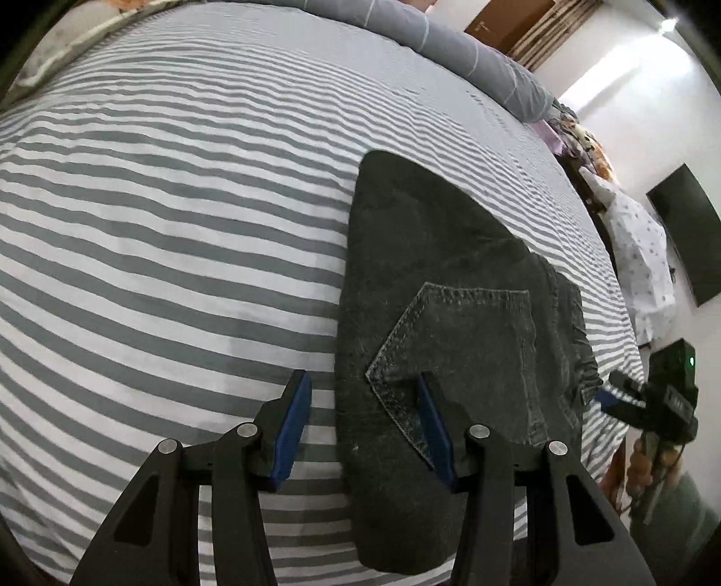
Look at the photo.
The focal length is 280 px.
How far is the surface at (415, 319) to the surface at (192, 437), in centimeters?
13.2 centimeters

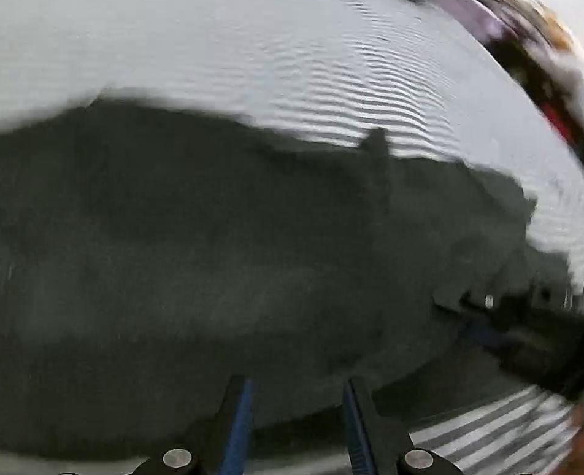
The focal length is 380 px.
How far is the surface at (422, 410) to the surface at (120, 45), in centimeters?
44.2 centimeters

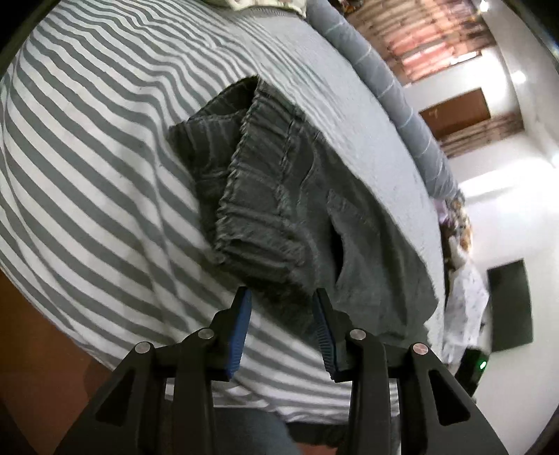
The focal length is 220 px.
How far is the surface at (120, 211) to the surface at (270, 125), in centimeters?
12.9 centimeters

